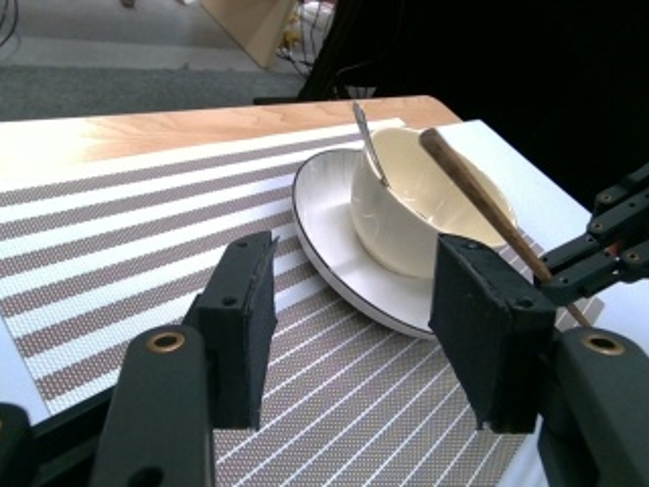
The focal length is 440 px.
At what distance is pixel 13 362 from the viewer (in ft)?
0.609

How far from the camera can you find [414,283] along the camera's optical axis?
32.6 cm

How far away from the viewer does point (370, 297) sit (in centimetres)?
29.5

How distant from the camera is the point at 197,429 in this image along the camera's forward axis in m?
0.052

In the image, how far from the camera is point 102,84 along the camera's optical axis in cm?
140.7

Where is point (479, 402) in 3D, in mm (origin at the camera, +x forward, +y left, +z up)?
(82, -29, -30)

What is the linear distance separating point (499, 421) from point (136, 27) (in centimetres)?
205.2

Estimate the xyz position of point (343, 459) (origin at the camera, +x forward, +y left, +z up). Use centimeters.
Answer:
(22.2, -1.0, -10.9)

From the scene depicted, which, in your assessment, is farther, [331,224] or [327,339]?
[331,224]

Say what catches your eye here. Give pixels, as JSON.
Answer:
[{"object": "held chopstick", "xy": [483, 207]}, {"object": "bowl", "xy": [414, 203]}]

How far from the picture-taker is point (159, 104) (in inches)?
57.89

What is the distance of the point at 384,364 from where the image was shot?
0.273m

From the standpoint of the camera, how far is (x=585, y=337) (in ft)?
0.229

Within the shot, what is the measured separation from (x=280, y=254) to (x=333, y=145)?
0.168 meters

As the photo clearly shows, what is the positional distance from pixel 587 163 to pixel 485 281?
1.352 meters

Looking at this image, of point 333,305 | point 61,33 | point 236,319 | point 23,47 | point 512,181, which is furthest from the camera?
point 61,33

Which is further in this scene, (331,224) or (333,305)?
(331,224)

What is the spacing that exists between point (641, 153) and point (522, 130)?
1.010 ft
